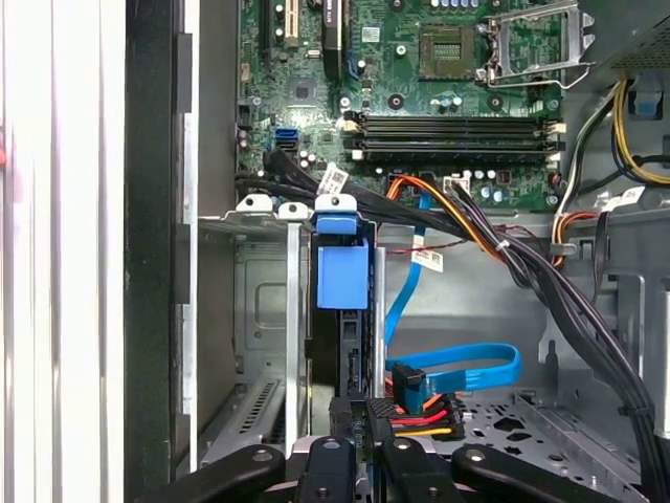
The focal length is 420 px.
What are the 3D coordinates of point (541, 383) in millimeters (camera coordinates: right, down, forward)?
(168, 101, 331)

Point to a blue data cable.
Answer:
[490,376]

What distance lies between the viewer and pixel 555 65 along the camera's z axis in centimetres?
29.5

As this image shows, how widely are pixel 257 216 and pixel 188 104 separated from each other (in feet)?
0.17

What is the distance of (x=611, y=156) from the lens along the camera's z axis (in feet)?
1.06

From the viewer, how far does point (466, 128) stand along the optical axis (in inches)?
12.11

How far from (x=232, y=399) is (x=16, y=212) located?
0.793 ft

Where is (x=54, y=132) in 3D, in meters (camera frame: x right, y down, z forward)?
(-0.231, -0.104, 0.340)

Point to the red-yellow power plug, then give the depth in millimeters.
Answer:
(424, 414), 176 millimeters

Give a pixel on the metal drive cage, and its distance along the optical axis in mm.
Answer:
[262,314], 332 mm

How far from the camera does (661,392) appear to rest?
171 mm

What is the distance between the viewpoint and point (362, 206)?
0.830 ft

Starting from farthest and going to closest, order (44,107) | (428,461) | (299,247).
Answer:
(44,107), (299,247), (428,461)

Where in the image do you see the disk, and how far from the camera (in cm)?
(351, 346), 18.1 cm

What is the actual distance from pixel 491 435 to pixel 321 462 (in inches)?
8.26

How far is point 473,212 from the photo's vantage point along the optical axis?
10.46 inches

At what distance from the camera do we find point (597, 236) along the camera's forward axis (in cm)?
25.0

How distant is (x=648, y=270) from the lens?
8.86 inches

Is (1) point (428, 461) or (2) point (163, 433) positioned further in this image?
(2) point (163, 433)

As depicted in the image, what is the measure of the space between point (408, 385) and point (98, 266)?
283 millimetres

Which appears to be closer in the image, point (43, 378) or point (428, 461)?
point (428, 461)
